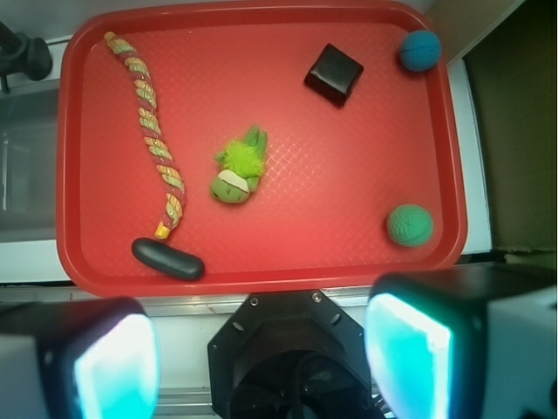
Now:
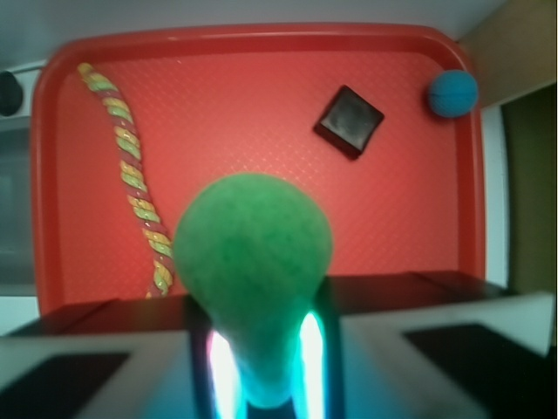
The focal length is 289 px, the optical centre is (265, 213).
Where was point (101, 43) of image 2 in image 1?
[125, 17]
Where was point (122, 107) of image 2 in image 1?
[142, 65]
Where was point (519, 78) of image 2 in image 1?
[471, 28]
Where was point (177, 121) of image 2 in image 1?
[188, 78]
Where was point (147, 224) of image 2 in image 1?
[162, 160]
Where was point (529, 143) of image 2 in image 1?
[491, 90]
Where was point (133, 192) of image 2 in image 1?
[150, 133]
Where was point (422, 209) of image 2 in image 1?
[402, 149]
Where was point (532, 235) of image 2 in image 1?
[503, 168]
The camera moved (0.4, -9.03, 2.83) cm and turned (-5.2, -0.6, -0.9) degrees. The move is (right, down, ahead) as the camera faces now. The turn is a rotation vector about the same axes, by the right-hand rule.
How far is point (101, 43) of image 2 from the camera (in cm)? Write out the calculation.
Match in image 1: (125, 17)
Lens distortion: too large to triangulate
Depth by eye ≈ 26.1 cm
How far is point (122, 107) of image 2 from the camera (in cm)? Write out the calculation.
Match in image 1: (142, 65)
Lens distortion: too large to triangulate
Depth by eye ≈ 25.7 cm
